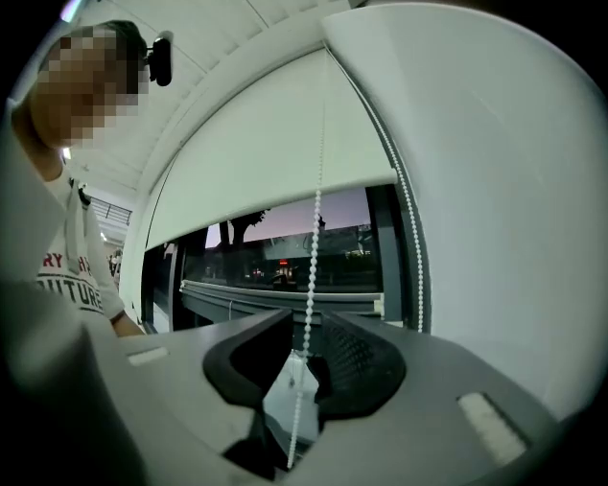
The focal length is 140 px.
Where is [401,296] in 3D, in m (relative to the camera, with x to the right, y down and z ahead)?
(0.163, 0.091, 0.209)

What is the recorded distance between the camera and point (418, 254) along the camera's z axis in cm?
18.7

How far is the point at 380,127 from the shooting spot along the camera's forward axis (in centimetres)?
25.3

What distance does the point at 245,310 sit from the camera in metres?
0.347

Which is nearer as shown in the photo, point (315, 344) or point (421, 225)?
point (421, 225)

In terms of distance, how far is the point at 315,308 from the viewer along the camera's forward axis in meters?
0.277

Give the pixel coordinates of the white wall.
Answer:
[495,190]

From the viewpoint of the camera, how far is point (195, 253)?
1.831 ft

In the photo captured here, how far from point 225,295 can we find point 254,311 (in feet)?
0.423

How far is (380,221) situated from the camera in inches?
9.80

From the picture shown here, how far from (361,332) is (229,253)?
0.486 metres

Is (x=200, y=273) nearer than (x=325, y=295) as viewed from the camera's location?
No

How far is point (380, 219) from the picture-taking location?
250 mm

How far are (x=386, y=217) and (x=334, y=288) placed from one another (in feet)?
0.564

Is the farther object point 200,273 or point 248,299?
point 200,273

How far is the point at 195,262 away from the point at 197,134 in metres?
1.164

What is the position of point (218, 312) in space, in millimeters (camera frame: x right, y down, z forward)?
(-279, 228, 409)

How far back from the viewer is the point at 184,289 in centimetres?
52.5
